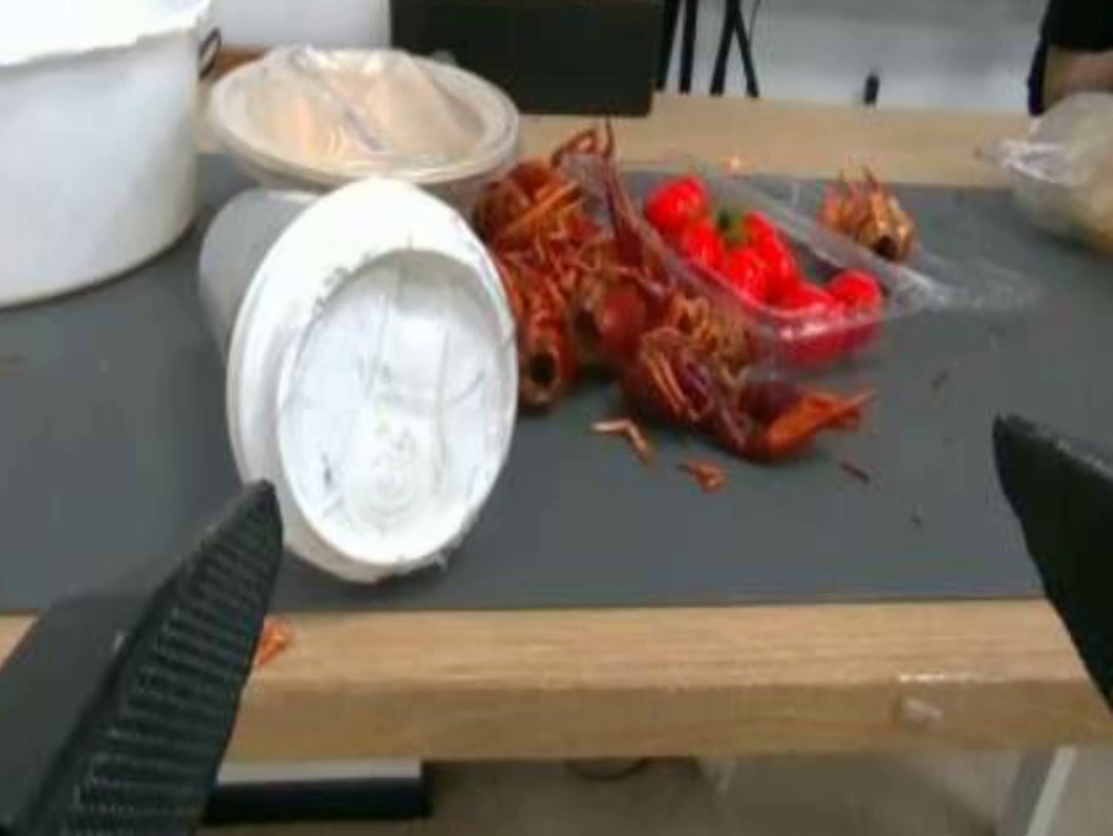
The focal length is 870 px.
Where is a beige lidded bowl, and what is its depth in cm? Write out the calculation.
Position in the image: (356, 114)
Edge pixels: (206, 111), (520, 125)
Size in the image = √((520 − 206)² + (125 − 111)²) = 314 px
Physical size ≈ 15.5 cm
Depth = focal length × physical size / size in the image = 870 × 15.5 / 314 = 42.9 cm
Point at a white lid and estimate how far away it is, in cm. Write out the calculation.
Position in the image: (367, 371)
Edge pixels: (225, 403), (516, 352)
Size in the image = √((516 − 225)² + (403 − 352)²) = 295 px
Physical size ≈ 8.9 cm
Depth = focal length × physical size / size in the image = 870 × 8.9 / 295 = 26.2 cm
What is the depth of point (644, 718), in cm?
26.2
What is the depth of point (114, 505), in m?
0.31
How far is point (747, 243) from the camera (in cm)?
43.8
